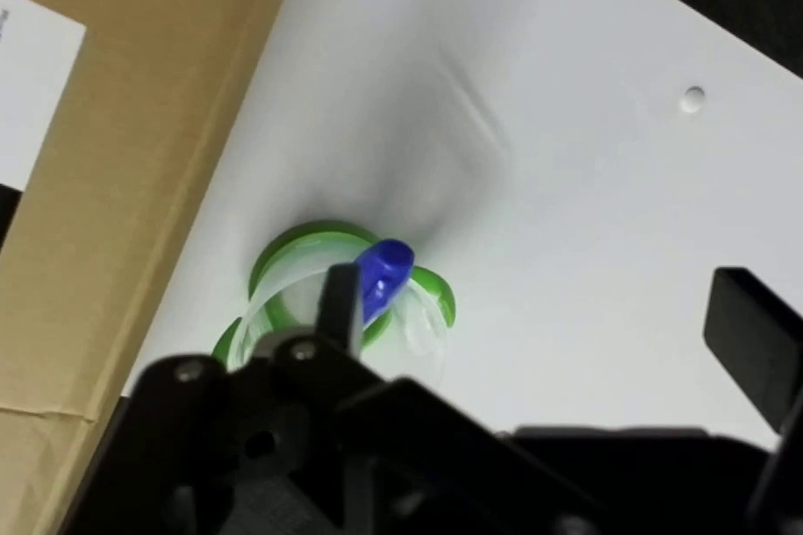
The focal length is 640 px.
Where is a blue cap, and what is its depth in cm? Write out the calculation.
Location: (387, 260)
Endpoints: (355, 261), (398, 293)
Size in pixels = √((398 − 355)² + (293 − 261)²) = 54 px
Physical size ≈ 1.9 cm
Distance = focal length × physical size ÷ size in pixels = 640 × 1.9 ÷ 54 = 22.5 cm
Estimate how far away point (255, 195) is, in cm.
30.6
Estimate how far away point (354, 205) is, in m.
0.319
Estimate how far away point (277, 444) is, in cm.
11.4
